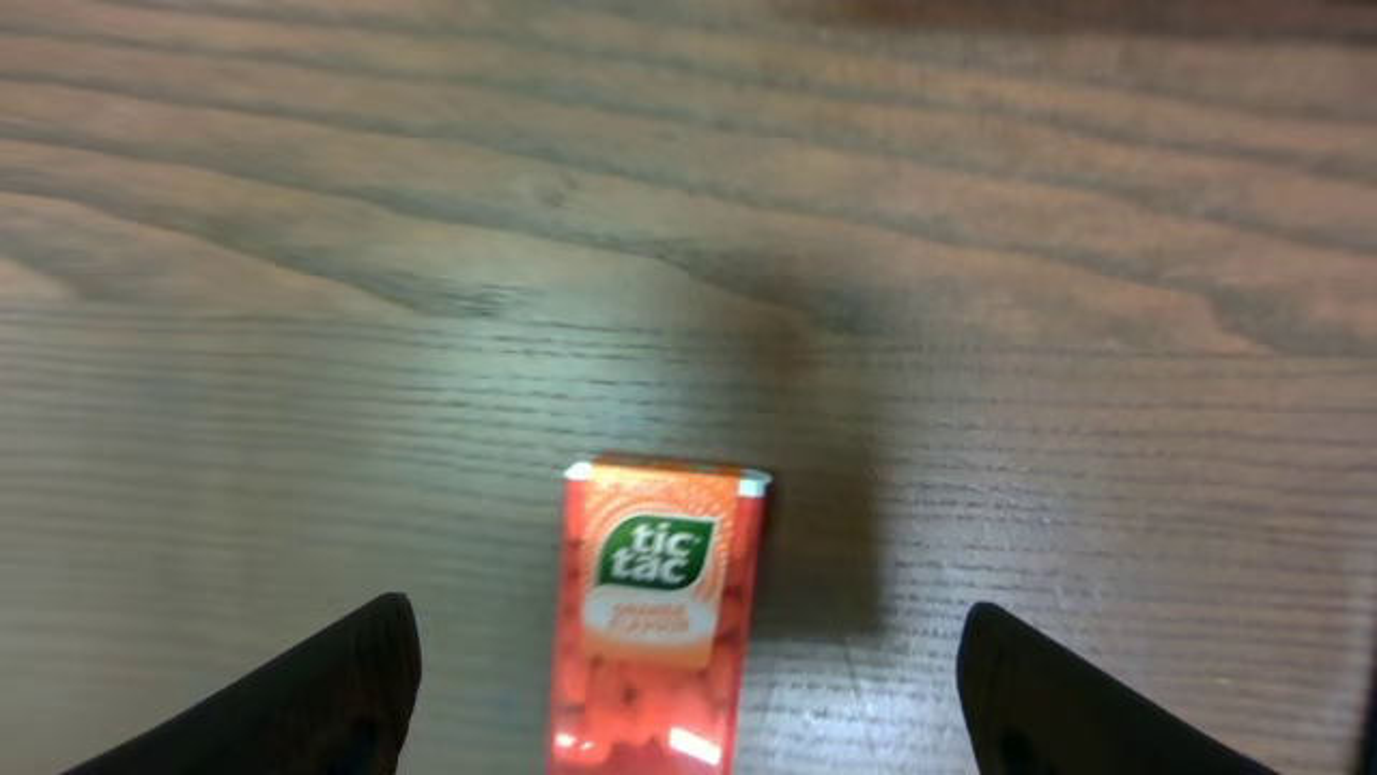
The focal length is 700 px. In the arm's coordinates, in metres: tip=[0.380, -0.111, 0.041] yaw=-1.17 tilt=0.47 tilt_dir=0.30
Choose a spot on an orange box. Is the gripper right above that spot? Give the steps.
Orange box: pixel (661, 517)
Going straight down, the gripper lands at: (678, 576)
Gap right in the image ~ -0.003 m
Gap up in the image ~ 0.011 m
Image right, in the arm's axes = (cos(yaw), sin(yaw)) = (cos(-1.17), sin(-1.17)) = (0.390, -0.921)
Image up, in the arm's axes = (-sin(yaw), cos(yaw)) = (0.921, 0.390)
Move = gap right * image right + gap up * image up = -0.003 * (0.390, -0.921) + 0.011 * (0.921, 0.390) = (0.009, 0.007) m
Goal = tip + move = (0.380, -0.111) + (0.009, 0.007) = (0.389, -0.104) m
Distance to move = sqrt(0.009**2 + 0.007**2) = 0.011 m
Lined up (within 0.02 m)? 0.011 < 0.02, so yes
